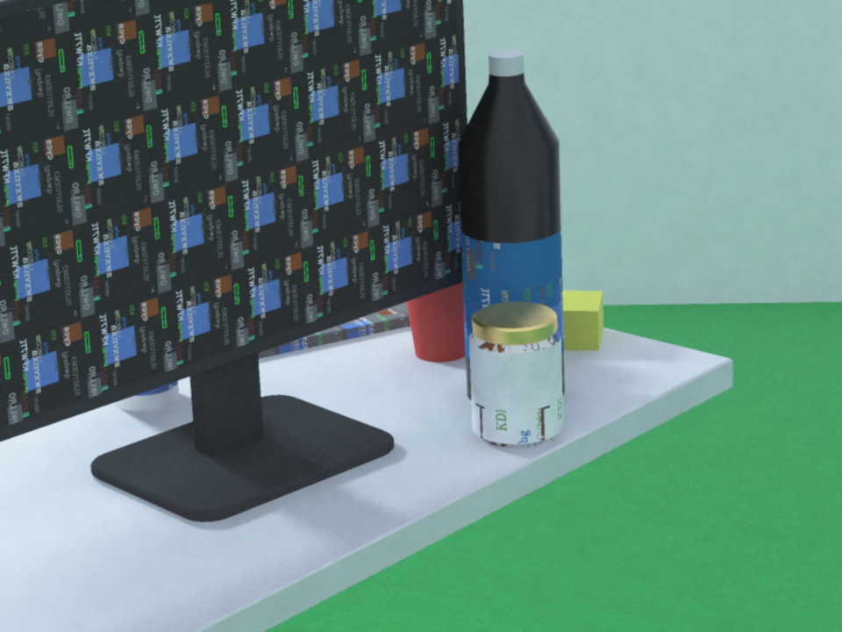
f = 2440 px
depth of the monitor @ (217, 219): 2.0 m
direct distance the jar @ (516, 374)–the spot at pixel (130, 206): 0.4 m
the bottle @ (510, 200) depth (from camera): 2.1 m
